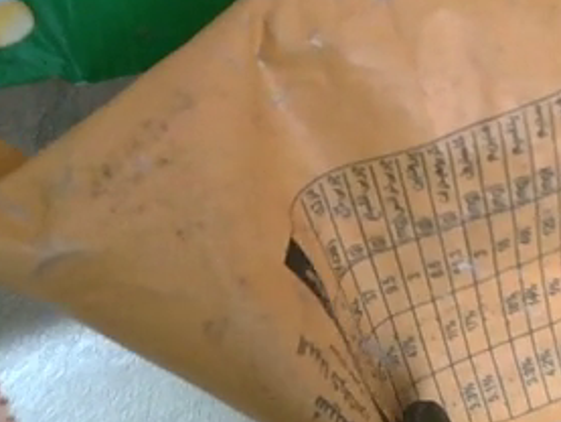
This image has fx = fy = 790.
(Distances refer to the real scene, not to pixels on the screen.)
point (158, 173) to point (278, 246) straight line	0.5 inches.
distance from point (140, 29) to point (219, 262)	1.0 inches.
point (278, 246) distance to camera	3.1 inches.
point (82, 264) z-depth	2.9 inches.
